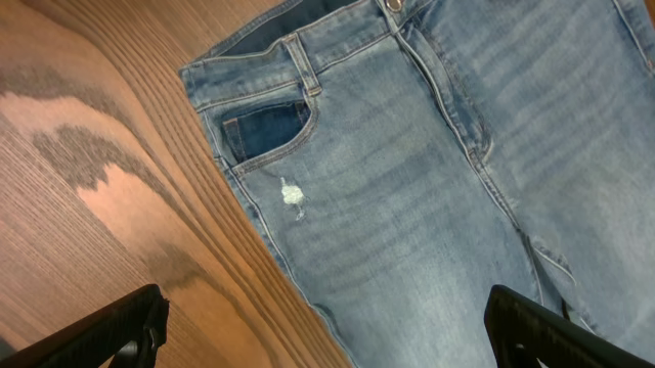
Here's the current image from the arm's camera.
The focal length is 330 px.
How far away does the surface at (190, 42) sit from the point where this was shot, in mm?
288 mm

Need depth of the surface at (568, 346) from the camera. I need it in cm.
6.4 cm

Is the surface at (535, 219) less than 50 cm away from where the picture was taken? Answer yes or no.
yes

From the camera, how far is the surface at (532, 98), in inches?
12.9 in

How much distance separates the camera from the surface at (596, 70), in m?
0.329 m

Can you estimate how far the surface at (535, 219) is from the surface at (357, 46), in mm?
254 mm

